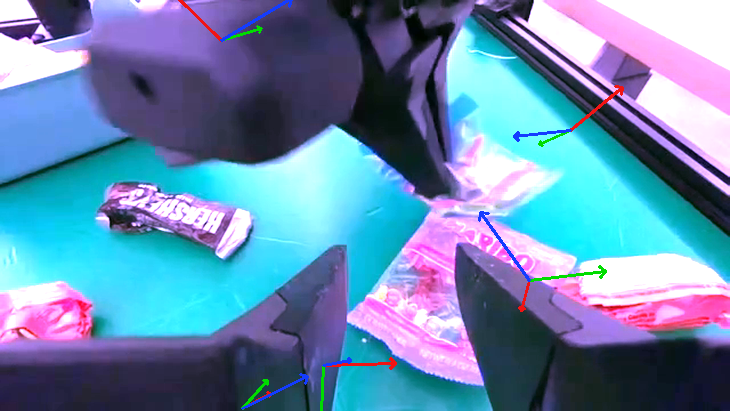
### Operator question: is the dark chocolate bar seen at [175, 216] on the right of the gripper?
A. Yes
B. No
B. No

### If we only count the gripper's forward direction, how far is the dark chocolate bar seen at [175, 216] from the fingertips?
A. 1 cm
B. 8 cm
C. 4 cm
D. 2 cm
B. 8 cm

